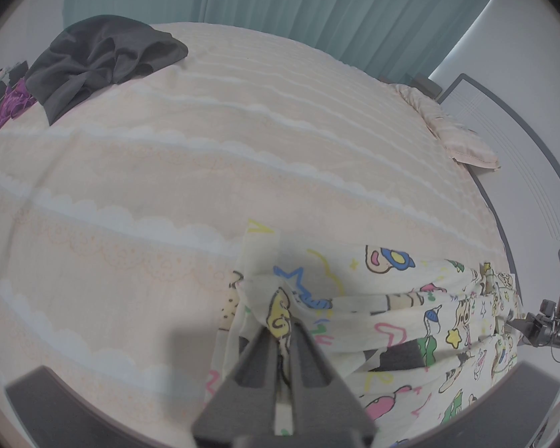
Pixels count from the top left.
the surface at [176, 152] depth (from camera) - 11 centimeters
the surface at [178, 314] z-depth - 7 centimeters
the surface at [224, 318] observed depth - 8 centimeters
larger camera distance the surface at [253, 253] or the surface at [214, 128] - the surface at [214, 128]
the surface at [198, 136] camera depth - 13 centimeters
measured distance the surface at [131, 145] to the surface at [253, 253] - 13 centimeters
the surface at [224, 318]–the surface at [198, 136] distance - 14 centimeters
